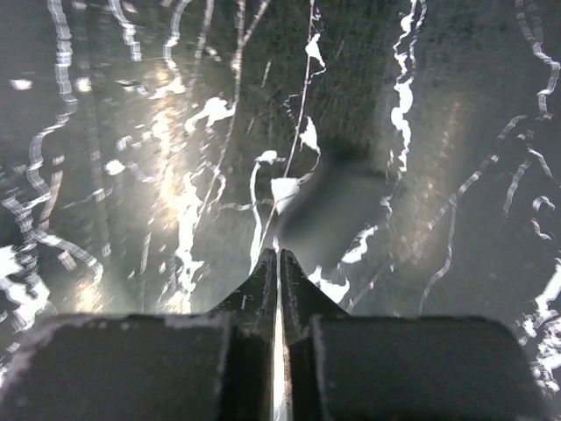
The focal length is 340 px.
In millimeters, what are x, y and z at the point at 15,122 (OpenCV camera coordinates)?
(-119, -41, 150)

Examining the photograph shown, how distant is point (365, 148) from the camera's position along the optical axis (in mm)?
149

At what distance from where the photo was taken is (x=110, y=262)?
18.2 centimetres

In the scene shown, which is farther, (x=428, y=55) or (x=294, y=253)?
(x=294, y=253)

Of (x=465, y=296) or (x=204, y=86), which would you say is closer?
(x=204, y=86)

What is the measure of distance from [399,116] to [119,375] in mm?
139

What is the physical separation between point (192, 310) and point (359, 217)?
10.7 cm

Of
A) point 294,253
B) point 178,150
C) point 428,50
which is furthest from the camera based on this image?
point 294,253

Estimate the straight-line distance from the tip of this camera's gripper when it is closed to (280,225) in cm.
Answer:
2.2

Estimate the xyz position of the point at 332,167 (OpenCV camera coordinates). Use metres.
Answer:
(0.022, -0.021, 0.153)

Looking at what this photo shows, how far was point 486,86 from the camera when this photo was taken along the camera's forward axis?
0.135 m

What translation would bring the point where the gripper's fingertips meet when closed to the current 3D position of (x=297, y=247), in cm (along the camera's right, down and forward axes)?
(0.9, -0.3, 2.3)

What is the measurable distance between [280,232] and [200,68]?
8.1 centimetres

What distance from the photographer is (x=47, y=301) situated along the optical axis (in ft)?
0.643

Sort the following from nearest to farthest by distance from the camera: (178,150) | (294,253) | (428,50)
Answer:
1. (428,50)
2. (178,150)
3. (294,253)

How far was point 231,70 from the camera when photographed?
0.137 metres

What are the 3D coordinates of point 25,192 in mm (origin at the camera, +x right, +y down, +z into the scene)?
(-126, -11, 165)

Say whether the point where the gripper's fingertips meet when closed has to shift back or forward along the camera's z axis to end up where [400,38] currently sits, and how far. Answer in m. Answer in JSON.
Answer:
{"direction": "back", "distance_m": 0.020}

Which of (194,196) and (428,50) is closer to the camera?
(428,50)

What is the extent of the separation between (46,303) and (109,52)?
14.8 centimetres

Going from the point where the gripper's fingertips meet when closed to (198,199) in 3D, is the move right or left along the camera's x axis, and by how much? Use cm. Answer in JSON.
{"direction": "left", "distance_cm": 3.9}

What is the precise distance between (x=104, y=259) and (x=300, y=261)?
104 millimetres

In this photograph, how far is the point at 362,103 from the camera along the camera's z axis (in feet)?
0.460

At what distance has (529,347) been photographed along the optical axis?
0.195m

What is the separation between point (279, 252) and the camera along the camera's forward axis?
173 mm

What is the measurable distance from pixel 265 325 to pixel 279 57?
10.5cm

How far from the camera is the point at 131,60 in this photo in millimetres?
137
